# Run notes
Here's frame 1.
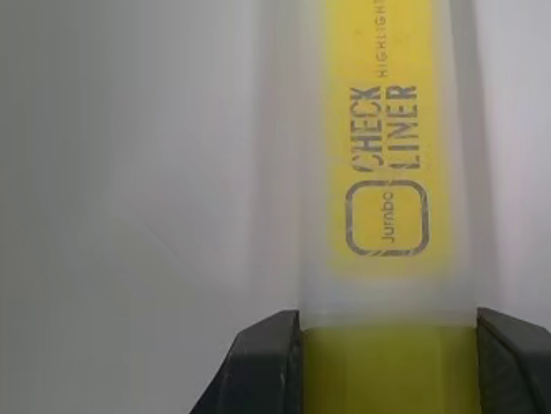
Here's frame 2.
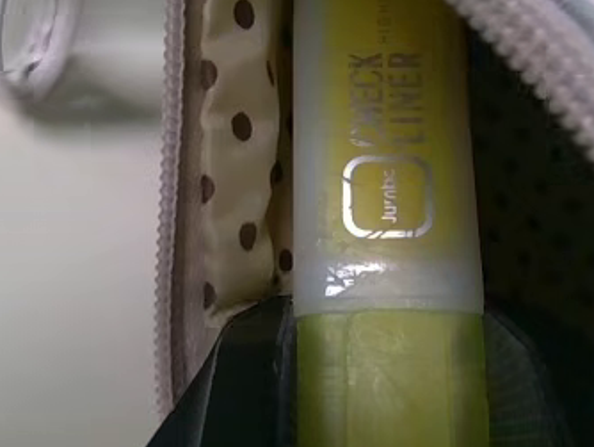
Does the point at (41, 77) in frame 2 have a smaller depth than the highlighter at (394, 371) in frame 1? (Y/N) N
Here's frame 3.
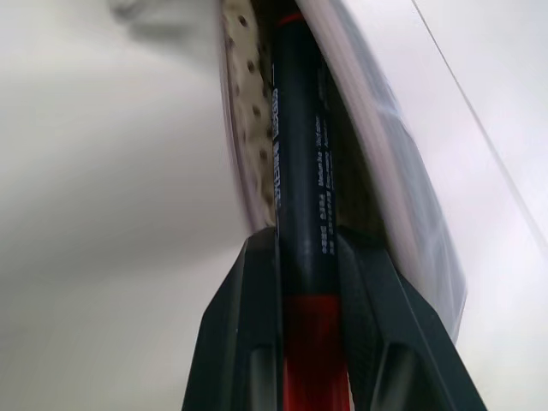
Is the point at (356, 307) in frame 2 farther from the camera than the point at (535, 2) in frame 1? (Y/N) N
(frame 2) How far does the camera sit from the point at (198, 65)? 9.8 cm
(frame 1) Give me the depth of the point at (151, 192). 11.5 cm
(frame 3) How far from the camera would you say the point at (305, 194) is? 9.0 cm
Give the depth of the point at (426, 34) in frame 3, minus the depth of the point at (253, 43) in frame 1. 15.1 cm
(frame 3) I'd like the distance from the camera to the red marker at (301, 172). 9.2 cm
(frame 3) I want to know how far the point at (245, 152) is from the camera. 11.0 cm
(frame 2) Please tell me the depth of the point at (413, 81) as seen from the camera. 9.4 cm
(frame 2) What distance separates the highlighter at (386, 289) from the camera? 8.8 cm
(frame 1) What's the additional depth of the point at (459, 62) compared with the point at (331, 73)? 2.4 cm
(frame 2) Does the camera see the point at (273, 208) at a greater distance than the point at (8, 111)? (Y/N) N
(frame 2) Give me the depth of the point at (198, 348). 9.9 cm
